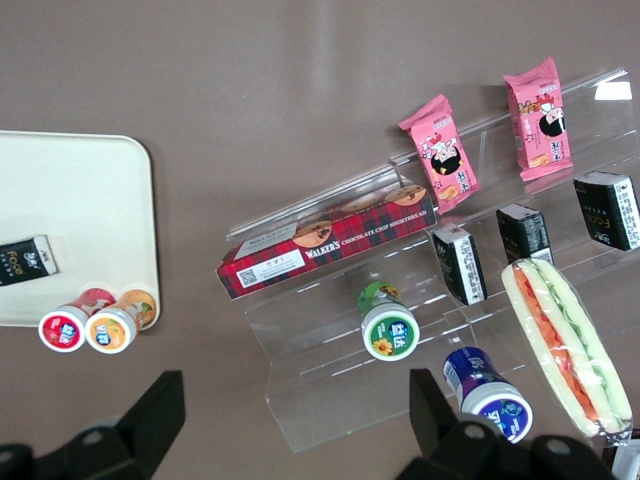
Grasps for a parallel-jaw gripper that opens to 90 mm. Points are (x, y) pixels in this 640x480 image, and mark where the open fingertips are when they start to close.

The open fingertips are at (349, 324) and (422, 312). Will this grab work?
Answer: Yes

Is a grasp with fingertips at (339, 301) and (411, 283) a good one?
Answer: No

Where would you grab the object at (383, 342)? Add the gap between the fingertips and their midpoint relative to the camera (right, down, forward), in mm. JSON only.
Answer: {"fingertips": [[352, 334], [420, 309]], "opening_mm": 75, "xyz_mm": [64, 84, 399]}

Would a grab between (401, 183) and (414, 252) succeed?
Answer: No

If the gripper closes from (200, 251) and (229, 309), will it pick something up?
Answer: No

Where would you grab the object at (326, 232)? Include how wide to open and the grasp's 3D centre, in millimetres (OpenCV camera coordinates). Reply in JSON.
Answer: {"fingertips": [[292, 219], [353, 259]], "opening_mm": 83, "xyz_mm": [-1, -1, 436]}

